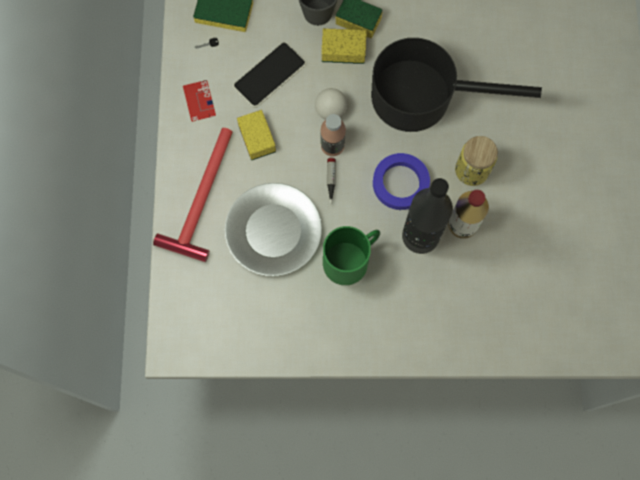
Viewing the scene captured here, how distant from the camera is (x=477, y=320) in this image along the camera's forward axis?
5.718ft

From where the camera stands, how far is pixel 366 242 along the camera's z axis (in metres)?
1.688

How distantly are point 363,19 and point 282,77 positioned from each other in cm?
21.0

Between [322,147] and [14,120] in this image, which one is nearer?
[14,120]

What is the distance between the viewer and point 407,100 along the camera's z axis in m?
1.866

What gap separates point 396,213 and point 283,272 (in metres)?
0.260

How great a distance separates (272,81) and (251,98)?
5.8 cm

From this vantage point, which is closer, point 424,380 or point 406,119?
point 406,119

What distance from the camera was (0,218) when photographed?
1.460 m

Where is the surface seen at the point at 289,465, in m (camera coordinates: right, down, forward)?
(-0.078, 0.579, 2.286)

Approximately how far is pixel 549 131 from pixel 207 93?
28.30 inches

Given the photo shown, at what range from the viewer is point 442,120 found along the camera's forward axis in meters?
1.858

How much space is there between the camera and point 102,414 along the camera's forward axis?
91.38 inches

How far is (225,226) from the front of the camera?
1.778 metres

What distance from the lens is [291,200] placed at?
1.800m

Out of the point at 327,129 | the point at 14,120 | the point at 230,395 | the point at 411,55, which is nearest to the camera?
the point at 14,120

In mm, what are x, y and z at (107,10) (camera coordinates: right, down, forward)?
(-523, -565, 2193)

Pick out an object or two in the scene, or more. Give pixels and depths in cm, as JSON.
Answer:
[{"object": "card", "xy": [199, 100], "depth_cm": 187.0}, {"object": "marker", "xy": [331, 177], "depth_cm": 180.4}]
